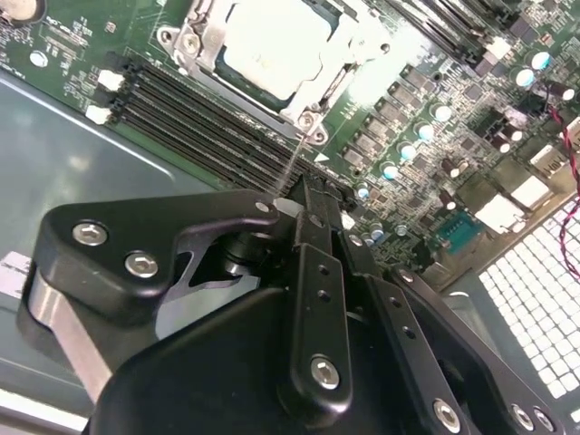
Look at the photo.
distance camera the cover at <313, 91>
Give it in centimetres. Tell me briefly.
Answer: 18.5 cm.
Point <530, 192> or point <466, 420>: which one is nearer the camera? Tell me briefly.
Answer: Should be point <466, 420>.
The cpu at <273, 46> vs point <231, 233>, which is nearer the lens? Tell me briefly.
Answer: Point <231, 233>, I think.
Find out if point <46, 343> is farther than 18 cm from the camera
Answer: No
